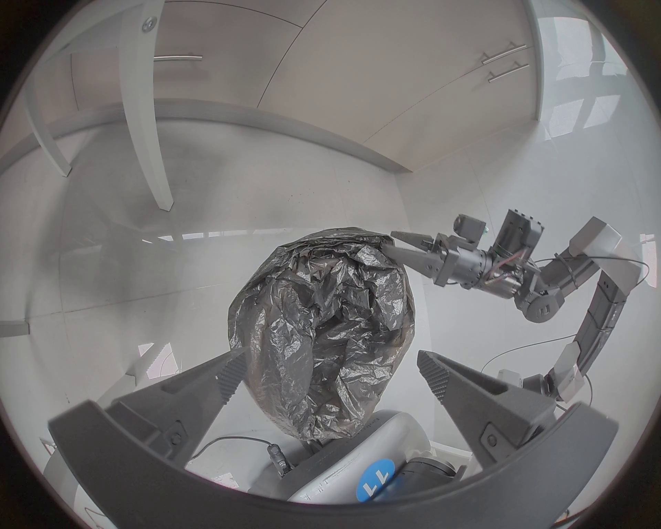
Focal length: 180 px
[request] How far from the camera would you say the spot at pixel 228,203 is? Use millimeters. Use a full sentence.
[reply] The spot at pixel 228,203 appears at a camera distance of 379mm.
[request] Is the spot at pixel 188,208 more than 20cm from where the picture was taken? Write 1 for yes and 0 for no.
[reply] 1
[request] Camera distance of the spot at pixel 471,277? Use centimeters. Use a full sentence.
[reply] The spot at pixel 471,277 has a depth from the camera of 20.9cm.
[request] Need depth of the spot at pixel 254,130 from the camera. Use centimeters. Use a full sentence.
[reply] The camera is separated from the spot at pixel 254,130 by 44.7cm.
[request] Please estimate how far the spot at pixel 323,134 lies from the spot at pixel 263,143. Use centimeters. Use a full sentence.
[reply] The vector from the spot at pixel 323,134 to the spot at pixel 263,143 has a length of 22.7cm.
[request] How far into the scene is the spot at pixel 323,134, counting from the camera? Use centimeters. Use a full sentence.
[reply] The estimated depth of the spot at pixel 323,134 from the camera is 55.6cm.
